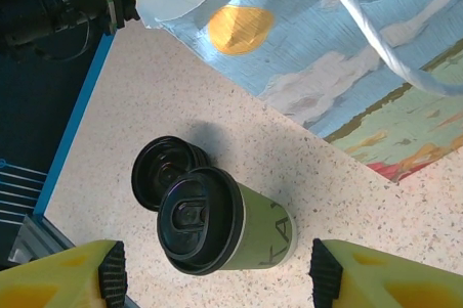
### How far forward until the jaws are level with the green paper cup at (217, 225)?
16.5 cm

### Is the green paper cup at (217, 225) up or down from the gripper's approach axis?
down

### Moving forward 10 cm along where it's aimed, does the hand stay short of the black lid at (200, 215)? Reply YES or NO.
YES

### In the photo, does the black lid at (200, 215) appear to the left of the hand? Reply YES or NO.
YES

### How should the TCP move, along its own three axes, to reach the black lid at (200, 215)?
1.1 cm left, 14.5 cm down and 18.1 cm forward

